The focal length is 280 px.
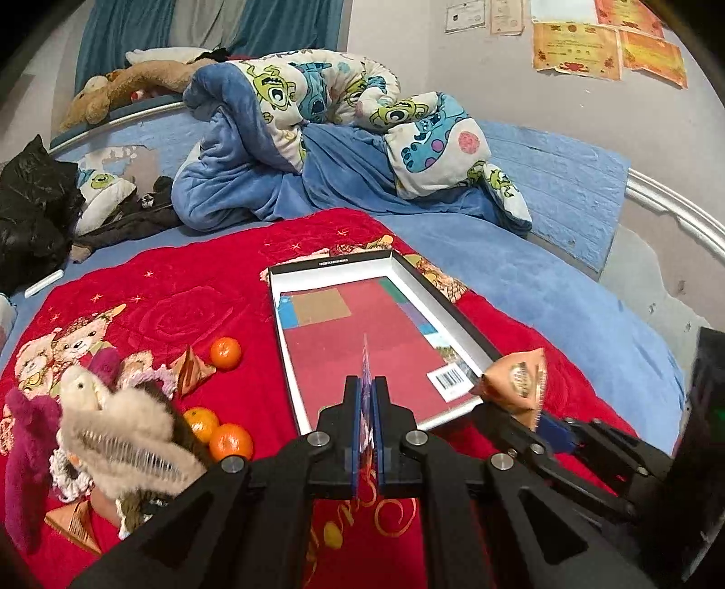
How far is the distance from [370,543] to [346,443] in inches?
5.73

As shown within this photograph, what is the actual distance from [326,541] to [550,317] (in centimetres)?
45.8

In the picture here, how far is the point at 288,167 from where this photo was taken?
0.725 metres

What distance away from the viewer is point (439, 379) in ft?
0.910

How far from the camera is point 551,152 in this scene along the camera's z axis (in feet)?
2.205

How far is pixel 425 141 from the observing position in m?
0.733

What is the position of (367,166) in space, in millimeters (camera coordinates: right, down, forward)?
(13, -460, 796)

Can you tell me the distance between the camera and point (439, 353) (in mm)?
309

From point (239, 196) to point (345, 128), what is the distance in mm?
436

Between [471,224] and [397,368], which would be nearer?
[397,368]

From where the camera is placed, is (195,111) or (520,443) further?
(195,111)

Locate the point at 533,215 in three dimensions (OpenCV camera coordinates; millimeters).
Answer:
(615, -346, 823)

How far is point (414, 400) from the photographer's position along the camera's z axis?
0.257m

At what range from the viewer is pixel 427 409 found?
0.248 m

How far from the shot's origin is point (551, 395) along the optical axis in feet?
0.829

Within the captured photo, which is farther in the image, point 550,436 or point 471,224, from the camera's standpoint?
point 471,224

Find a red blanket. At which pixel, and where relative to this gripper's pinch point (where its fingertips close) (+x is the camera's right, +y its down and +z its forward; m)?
(190, 290), offset (-0.299, -0.070, 0.284)

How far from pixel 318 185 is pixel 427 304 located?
0.567 m
